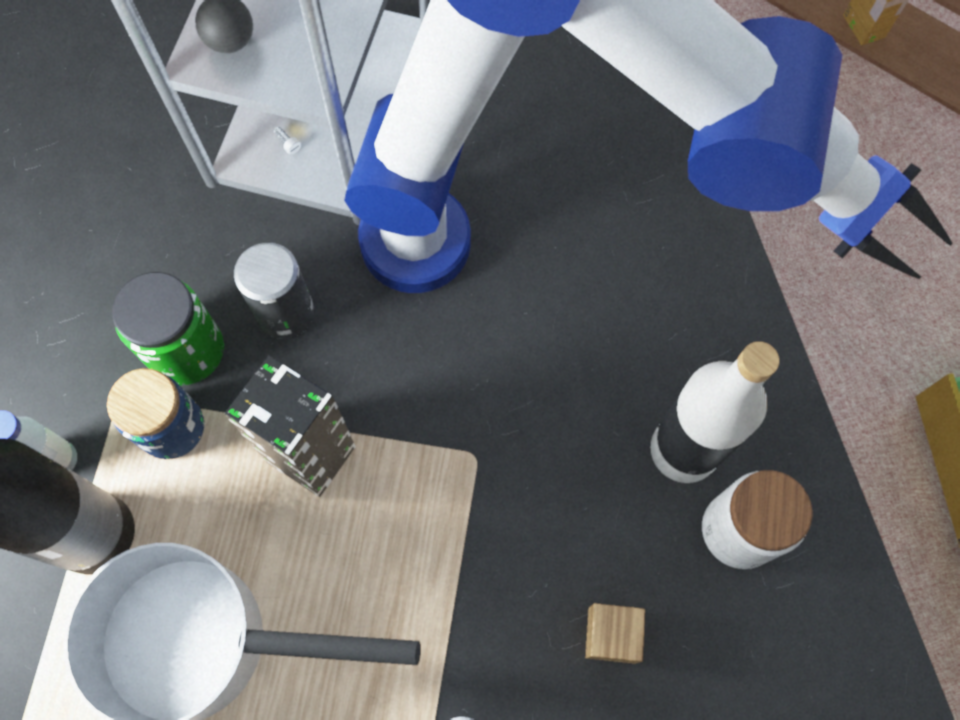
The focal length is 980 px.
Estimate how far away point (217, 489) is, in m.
1.062
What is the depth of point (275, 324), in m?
1.074
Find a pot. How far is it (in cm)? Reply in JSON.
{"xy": [183, 637], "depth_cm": 100.6}
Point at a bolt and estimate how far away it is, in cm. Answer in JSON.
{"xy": [289, 142], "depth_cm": 116.8}
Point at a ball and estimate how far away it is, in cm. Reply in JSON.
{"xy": [224, 25], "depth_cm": 95.4}
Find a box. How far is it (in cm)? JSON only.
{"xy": [292, 425], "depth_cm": 88.7}
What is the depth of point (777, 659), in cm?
100.9
